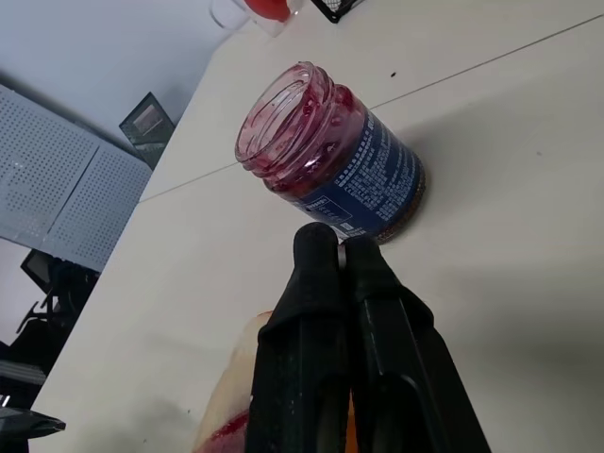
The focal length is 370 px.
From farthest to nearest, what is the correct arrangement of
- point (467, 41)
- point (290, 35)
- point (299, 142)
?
point (290, 35), point (467, 41), point (299, 142)

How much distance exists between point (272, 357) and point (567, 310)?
10.2cm

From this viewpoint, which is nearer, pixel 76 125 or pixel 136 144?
pixel 136 144

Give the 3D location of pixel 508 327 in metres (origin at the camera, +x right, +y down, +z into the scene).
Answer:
(0.071, 0.034, 0.126)

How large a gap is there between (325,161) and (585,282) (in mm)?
96

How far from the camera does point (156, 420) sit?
27.1 cm

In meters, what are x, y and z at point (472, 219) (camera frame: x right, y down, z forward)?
(0.073, -0.003, 0.156)

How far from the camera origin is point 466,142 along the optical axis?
0.177 metres

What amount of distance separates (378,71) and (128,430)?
0.337m

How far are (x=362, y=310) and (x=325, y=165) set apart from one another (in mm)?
91

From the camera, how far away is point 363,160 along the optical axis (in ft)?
0.504

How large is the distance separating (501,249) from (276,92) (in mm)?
115

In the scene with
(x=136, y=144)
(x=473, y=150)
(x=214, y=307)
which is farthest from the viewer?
(x=136, y=144)

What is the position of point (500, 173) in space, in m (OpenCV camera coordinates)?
(0.085, -0.023, 0.156)

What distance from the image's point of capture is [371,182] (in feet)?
0.522

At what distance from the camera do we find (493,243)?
0.472 ft

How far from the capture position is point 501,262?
13.8cm

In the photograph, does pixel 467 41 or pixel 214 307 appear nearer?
pixel 467 41

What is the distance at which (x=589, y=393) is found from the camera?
103 millimetres

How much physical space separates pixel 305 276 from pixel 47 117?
1.587m

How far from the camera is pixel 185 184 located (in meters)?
0.500

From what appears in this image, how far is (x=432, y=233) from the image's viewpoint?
168 mm

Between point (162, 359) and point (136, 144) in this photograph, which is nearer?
point (162, 359)
